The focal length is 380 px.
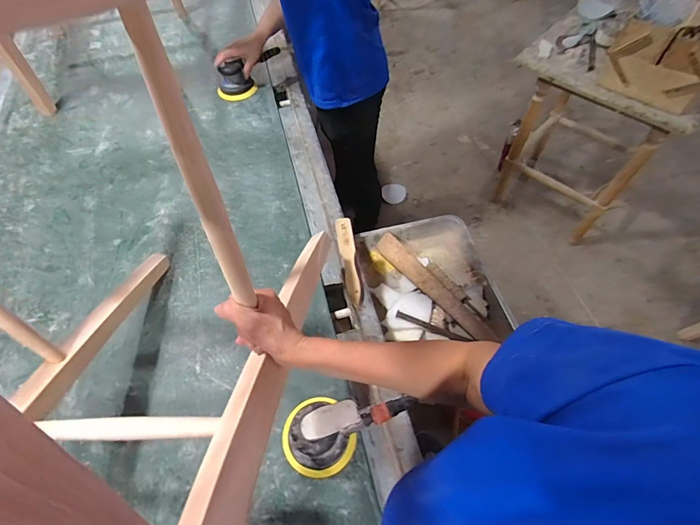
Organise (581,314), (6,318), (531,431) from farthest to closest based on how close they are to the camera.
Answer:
(581,314)
(6,318)
(531,431)

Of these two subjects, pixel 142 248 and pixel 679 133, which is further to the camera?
pixel 679 133

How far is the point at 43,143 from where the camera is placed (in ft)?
3.367

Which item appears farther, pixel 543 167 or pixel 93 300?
pixel 543 167

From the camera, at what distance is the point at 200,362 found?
0.697 meters

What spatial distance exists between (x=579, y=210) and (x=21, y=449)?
71.19 inches

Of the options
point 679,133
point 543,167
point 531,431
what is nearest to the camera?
point 531,431

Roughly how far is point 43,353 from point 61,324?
0.258 meters

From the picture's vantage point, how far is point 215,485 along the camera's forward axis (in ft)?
1.125

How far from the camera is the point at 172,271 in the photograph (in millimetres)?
796

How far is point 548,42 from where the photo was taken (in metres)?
1.162

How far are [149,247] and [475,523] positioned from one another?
830mm

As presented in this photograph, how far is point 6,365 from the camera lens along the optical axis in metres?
0.709

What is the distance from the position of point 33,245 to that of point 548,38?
5.059ft

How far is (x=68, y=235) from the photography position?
0.858 metres

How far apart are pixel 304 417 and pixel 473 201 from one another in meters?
1.400

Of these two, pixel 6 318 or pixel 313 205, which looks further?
pixel 313 205

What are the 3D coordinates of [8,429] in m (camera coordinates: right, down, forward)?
(-0.145, 0.071, 0.160)

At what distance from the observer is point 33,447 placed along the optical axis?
0.560 ft

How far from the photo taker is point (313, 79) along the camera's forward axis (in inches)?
39.02

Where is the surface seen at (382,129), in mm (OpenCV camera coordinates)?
(170, -686, 1942)

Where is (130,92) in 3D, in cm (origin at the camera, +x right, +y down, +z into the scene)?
(-65.9, -51.1, 113.6)

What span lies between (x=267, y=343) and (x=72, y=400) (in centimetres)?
49.5
